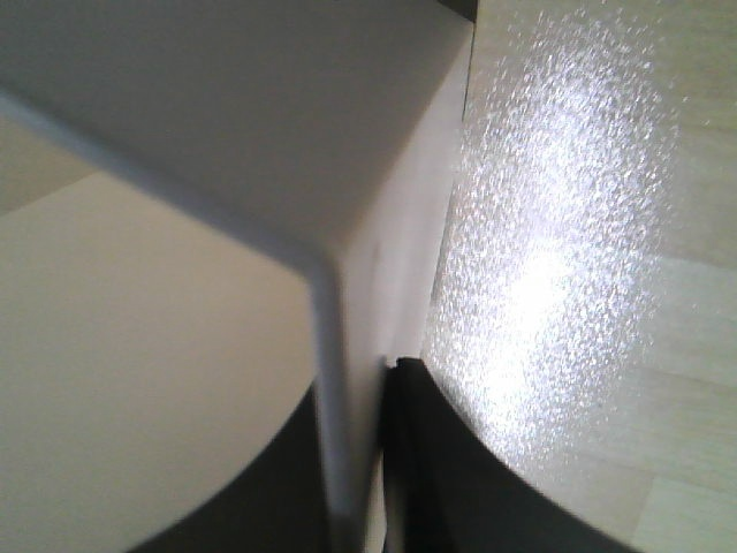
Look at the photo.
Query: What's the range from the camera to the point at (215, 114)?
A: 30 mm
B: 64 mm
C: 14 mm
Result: B
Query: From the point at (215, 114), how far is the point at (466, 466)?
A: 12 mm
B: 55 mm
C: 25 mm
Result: B
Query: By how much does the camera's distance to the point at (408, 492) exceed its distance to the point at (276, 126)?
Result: 21 mm
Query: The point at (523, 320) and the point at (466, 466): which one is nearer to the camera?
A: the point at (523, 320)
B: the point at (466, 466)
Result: B
